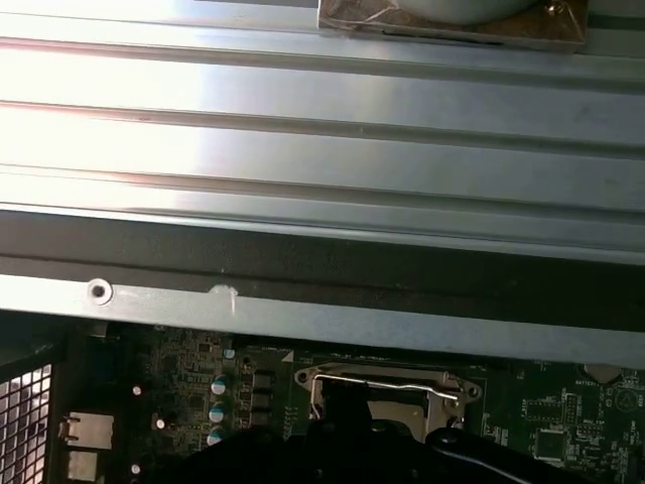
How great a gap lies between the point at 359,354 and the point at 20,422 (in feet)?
0.533

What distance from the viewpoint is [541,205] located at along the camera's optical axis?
0.819ft

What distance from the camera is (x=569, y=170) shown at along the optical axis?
9.75 inches

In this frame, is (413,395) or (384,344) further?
(413,395)

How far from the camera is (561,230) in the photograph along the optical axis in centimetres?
24.9

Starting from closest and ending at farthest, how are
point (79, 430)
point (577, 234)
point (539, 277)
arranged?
point (539, 277)
point (79, 430)
point (577, 234)

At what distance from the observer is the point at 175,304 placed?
7.4cm

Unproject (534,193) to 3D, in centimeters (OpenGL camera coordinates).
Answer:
(13.4, 3.4, -24.9)

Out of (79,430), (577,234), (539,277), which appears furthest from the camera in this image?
(577,234)

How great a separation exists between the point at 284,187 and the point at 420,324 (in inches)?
7.71

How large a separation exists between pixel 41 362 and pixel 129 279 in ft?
0.495

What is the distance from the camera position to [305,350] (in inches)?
8.86

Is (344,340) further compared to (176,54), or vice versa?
(176,54)

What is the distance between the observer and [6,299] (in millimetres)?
74

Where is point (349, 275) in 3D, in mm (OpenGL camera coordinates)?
(5, -5, -72)

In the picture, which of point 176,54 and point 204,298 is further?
point 176,54

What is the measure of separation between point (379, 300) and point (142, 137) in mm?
235

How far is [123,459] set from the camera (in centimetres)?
22.1

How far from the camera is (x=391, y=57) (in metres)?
0.248

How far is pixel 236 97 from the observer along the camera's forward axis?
0.252 metres

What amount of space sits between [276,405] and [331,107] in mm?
183

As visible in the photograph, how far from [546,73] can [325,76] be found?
139 mm

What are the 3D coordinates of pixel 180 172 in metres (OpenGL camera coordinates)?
(-0.091, 0.048, -0.255)
